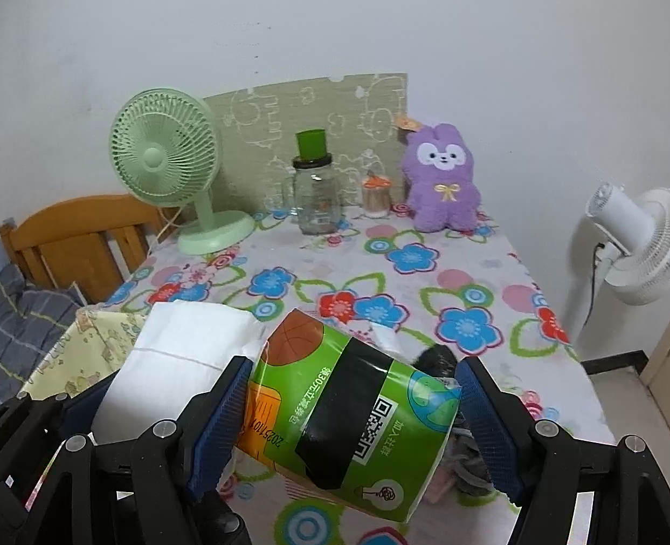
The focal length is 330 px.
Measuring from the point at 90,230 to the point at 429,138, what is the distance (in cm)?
94.1

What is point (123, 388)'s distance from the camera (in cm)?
13.0

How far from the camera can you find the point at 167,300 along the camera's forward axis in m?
0.492

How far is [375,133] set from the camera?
2.107ft

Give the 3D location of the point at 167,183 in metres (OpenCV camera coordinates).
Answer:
(-0.284, -0.150, 0.497)

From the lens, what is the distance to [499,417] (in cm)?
7.6

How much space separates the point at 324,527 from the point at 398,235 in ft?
1.566

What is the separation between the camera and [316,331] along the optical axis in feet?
0.399

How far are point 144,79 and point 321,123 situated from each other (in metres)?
0.451

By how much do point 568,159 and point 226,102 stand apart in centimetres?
78.7

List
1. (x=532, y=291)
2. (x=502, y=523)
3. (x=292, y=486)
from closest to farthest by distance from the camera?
(x=502, y=523), (x=292, y=486), (x=532, y=291)

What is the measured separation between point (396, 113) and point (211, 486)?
2.241 ft

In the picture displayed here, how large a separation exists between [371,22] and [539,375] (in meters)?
0.658

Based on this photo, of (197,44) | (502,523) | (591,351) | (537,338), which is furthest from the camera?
(591,351)

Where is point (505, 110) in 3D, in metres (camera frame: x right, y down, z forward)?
(0.356, -0.345, 0.575)

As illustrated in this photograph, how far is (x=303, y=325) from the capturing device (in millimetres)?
124

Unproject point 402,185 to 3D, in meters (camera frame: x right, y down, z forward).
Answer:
(0.145, -0.189, 0.698)

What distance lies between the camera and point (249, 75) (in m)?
0.592

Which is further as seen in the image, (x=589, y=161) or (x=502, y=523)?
(x=589, y=161)

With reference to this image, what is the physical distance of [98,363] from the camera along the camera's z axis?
30.8cm

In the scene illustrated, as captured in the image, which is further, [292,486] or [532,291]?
[532,291]

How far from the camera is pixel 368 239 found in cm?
57.9

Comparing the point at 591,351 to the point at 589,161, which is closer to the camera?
the point at 589,161
